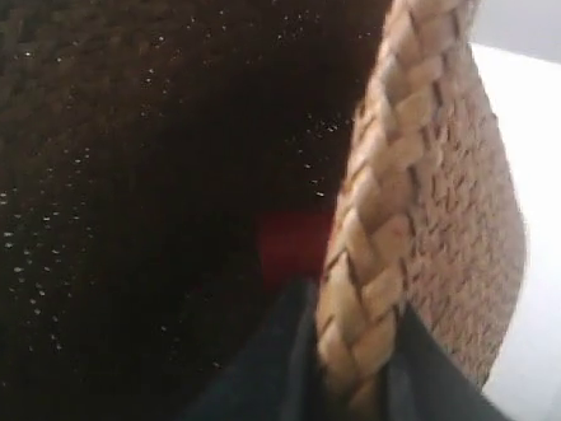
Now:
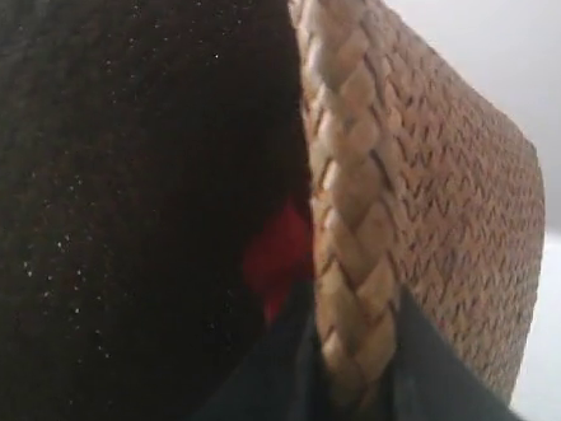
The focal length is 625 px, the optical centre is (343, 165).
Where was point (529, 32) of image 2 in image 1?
out of view
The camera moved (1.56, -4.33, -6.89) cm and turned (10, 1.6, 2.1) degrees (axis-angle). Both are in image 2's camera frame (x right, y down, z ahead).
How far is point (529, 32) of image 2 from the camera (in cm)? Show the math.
In image 1: out of view, so can't triangulate
Depth ≈ 95.9 cm
